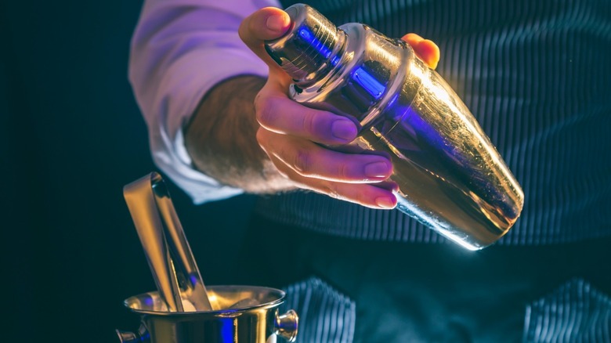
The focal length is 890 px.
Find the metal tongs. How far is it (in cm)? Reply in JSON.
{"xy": [165, 244], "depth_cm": 68.7}
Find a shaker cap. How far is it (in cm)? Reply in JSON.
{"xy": [305, 42], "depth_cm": 61.7}
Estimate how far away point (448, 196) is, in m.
0.689
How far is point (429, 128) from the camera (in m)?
0.661
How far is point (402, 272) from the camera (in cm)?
101.7
